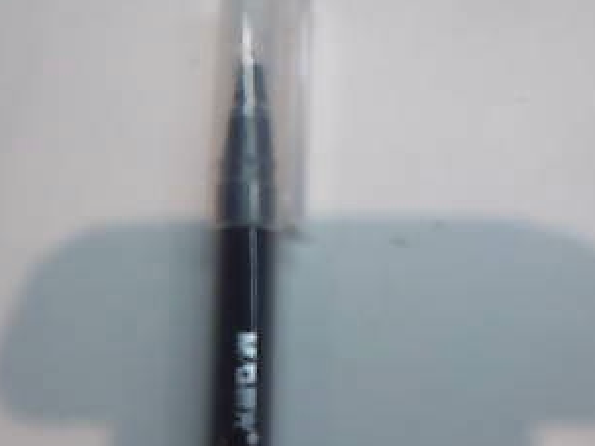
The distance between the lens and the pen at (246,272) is 11.5 centimetres.
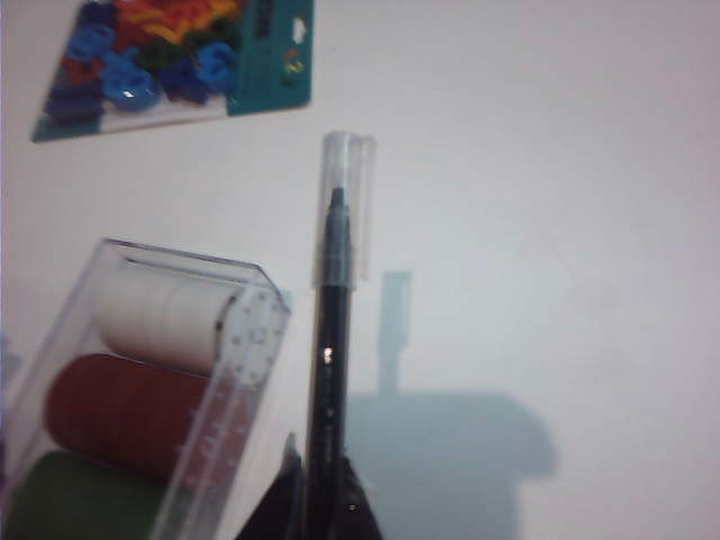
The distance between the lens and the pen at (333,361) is 10.3 centimetres.
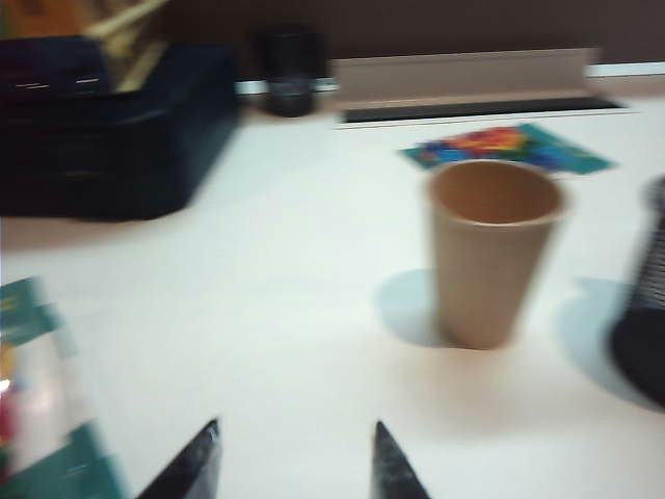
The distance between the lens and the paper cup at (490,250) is 23.0 centimetres.
